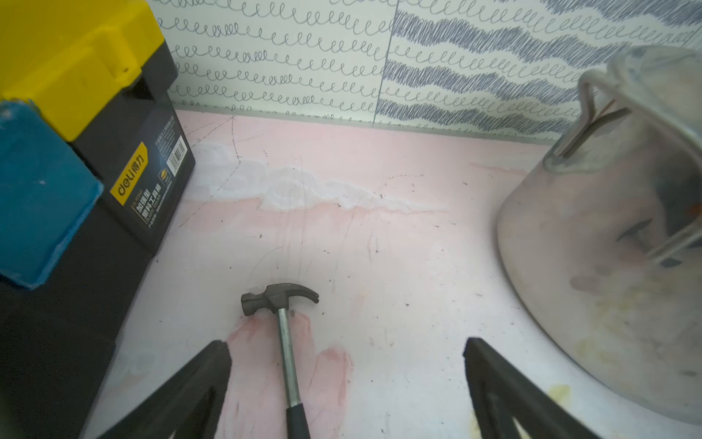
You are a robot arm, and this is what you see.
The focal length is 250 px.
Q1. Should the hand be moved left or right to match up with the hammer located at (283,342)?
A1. Left.

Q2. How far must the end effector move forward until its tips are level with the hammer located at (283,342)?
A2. 7.0 cm.

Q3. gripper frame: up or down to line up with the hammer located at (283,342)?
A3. Down.

